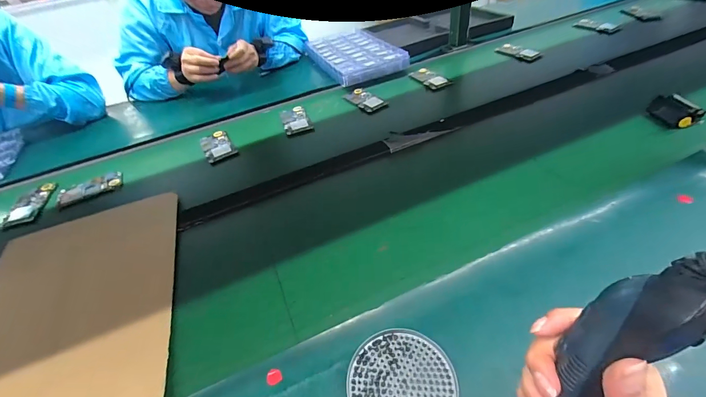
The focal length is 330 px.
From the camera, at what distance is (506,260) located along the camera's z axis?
0.438 m

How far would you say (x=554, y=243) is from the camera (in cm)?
46.4

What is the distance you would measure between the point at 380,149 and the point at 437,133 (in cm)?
12.8

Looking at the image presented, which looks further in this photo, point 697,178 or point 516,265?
point 697,178

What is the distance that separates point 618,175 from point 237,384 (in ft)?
2.100

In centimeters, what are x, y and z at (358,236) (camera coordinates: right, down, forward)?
(1.0, 6.1, 52.7)

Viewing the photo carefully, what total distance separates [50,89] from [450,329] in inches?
41.55

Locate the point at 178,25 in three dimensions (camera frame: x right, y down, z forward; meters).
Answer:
(-0.509, -0.504, 0.957)

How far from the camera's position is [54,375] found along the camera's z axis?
0.407 meters

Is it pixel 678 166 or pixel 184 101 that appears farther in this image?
pixel 184 101

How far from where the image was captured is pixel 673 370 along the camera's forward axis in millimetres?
386

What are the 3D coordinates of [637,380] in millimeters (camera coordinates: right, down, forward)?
(154, 99, 178)

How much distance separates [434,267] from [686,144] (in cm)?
51.1

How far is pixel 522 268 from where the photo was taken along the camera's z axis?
1.450ft

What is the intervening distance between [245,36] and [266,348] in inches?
39.15

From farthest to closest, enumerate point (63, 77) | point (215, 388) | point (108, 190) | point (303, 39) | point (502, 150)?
point (303, 39)
point (63, 77)
point (108, 190)
point (502, 150)
point (215, 388)

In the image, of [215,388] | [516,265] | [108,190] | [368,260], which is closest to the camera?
[215,388]

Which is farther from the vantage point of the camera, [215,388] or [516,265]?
[516,265]

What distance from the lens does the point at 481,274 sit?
16.85 inches

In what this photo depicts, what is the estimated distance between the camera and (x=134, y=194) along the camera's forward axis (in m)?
0.703

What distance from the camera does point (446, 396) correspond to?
34.1 cm

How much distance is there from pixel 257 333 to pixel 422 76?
76.6cm

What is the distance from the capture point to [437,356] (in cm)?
36.8
